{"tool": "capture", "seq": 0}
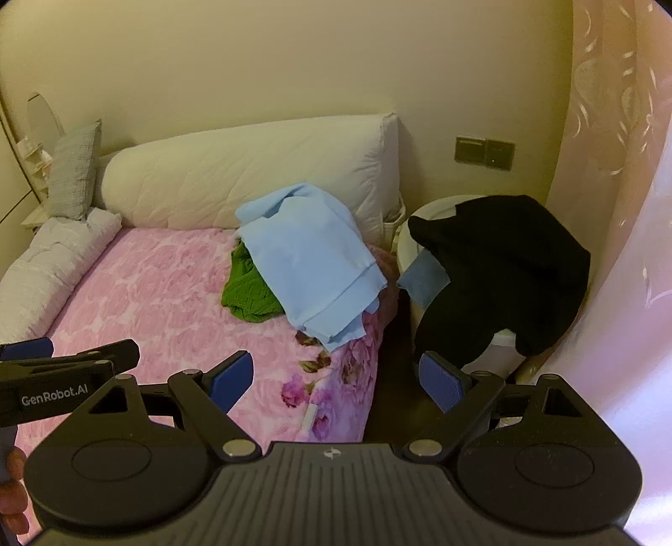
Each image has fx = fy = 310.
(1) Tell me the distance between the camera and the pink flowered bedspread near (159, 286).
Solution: Maybe 76.2 centimetres.
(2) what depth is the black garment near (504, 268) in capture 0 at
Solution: 49.6 centimetres.
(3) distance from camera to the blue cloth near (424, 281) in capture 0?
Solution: It's 61.3 centimetres away.
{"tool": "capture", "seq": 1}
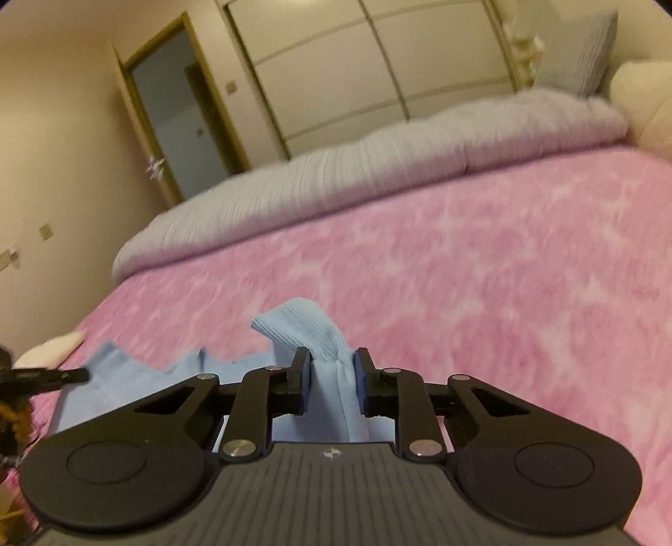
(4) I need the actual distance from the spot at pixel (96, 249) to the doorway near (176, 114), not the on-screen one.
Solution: The distance is about 198.6 centimetres.
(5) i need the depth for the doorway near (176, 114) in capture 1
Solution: The doorway near (176, 114) in capture 1 sits about 286.4 centimetres away.
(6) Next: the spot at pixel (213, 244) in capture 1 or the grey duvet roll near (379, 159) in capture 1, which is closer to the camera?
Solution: The closer one is the grey duvet roll near (379, 159) in capture 1.
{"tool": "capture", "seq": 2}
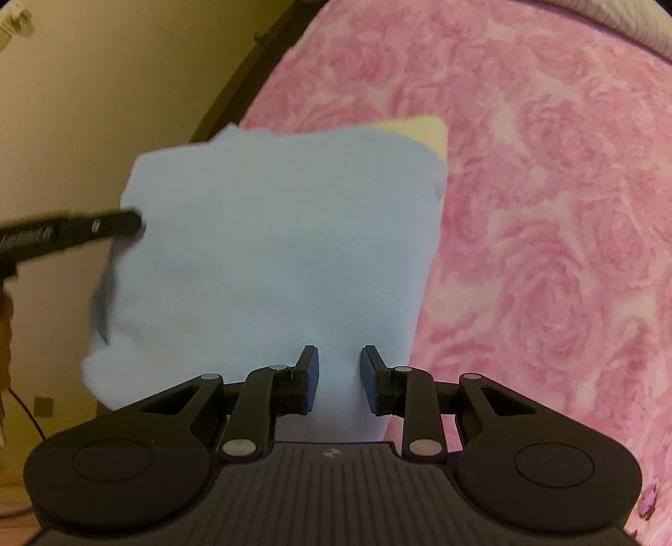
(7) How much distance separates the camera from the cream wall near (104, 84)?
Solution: Roughly 68.9 centimetres from the viewpoint.
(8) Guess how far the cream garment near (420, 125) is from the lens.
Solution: The depth is 25.4 centimetres.
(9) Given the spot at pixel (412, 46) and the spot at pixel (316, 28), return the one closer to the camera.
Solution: The spot at pixel (412, 46) is the nearer one.
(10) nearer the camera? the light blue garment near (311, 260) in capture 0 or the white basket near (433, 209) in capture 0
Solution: The light blue garment is the nearer one.
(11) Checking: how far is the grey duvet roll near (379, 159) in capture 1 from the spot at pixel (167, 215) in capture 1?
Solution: 97.4 centimetres
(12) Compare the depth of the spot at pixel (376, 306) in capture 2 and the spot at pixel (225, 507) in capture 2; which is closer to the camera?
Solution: The spot at pixel (225, 507) in capture 2 is closest.
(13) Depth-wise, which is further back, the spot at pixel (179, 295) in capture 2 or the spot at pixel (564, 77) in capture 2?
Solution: The spot at pixel (564, 77) in capture 2 is farther.
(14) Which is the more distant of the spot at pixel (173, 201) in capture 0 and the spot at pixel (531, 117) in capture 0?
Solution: The spot at pixel (173, 201) in capture 0 sits farther back.
